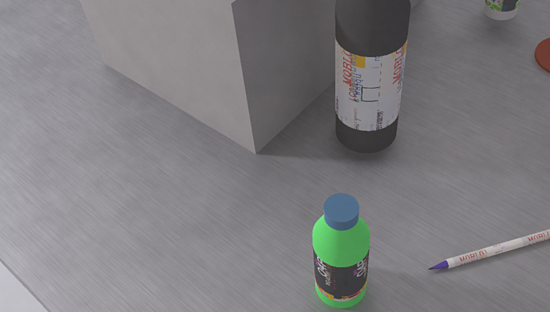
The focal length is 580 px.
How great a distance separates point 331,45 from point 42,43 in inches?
18.32

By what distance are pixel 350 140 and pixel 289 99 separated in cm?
9.2

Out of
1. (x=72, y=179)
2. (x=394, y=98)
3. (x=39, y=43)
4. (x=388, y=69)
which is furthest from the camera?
(x=39, y=43)

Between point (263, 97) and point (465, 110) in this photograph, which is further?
point (465, 110)

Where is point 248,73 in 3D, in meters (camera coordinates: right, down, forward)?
(-0.028, -0.089, 0.627)

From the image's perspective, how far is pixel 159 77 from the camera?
762 millimetres

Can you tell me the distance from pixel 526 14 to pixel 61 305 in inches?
29.04

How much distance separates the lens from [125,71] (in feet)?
2.709

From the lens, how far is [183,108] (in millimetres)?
773

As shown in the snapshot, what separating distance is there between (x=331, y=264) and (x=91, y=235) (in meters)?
0.295

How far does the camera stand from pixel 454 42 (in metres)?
0.824

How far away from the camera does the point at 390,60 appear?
0.598m

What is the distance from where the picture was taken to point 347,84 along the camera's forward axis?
63.2 centimetres

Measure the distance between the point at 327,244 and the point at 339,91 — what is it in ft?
0.706

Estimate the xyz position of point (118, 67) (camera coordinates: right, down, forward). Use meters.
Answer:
(-0.225, -0.127, 0.833)

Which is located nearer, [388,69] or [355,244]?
[355,244]

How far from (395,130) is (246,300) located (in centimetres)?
27.6

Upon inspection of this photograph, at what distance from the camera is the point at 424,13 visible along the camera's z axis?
2.863ft

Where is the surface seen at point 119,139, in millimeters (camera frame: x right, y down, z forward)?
(-202, -22, 754)

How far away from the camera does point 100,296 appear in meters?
0.608

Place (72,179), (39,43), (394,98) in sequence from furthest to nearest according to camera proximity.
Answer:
1. (39,43)
2. (72,179)
3. (394,98)

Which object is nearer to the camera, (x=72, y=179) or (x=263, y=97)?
(x=263, y=97)

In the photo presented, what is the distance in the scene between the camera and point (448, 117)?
2.400 feet
